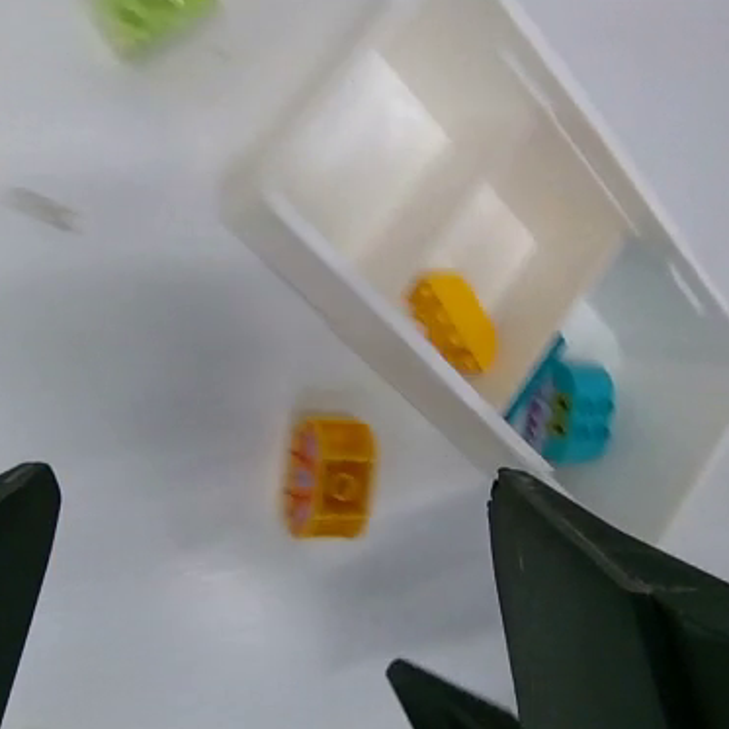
required jaw opening for the orange-yellow brick @ column 333, row 452 ... 5cm
the orange-yellow brick @ column 333, row 452 camera range ... 39cm
